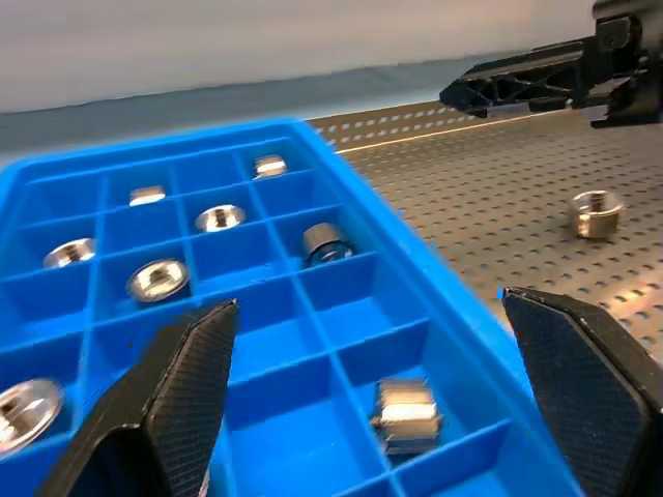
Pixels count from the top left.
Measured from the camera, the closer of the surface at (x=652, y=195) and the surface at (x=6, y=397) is the surface at (x=6, y=397).
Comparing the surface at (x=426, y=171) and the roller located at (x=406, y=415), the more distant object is the surface at (x=426, y=171).
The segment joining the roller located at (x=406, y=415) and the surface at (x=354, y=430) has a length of 2.2cm.
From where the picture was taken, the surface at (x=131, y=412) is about 6.1cm away.
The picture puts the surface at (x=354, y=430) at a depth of 16.4cm.
